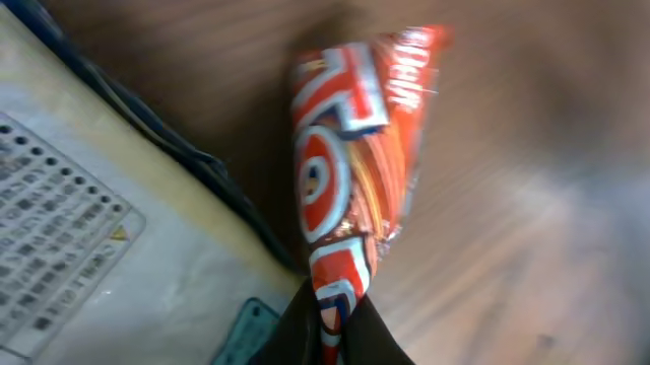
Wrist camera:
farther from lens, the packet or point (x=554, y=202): point (x=554, y=202)
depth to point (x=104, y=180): 72 millimeters
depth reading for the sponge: not found
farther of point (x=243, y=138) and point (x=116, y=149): point (x=243, y=138)
